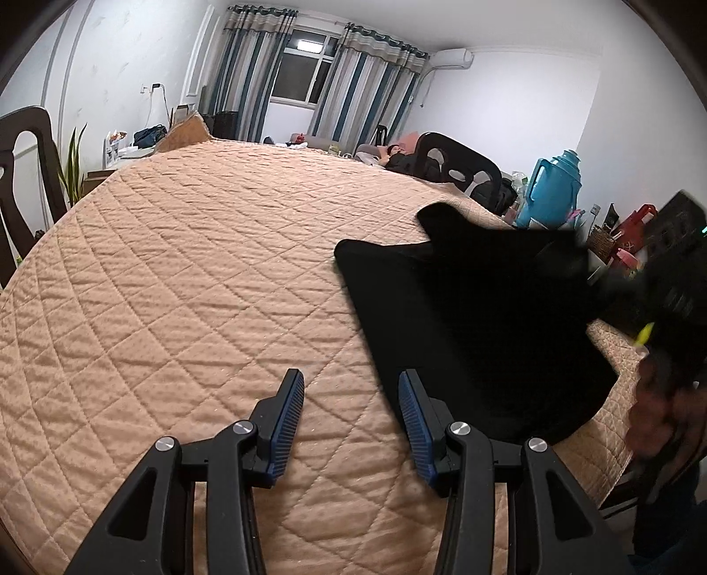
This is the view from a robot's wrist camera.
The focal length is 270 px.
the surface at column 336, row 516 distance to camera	8.7 centimeters
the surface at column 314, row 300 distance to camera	18.8 centimeters
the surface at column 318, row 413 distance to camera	12.5 centimeters
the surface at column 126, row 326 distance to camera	11.9 centimeters
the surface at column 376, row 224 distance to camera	33.8 centimeters
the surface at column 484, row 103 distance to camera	235.4 centimeters
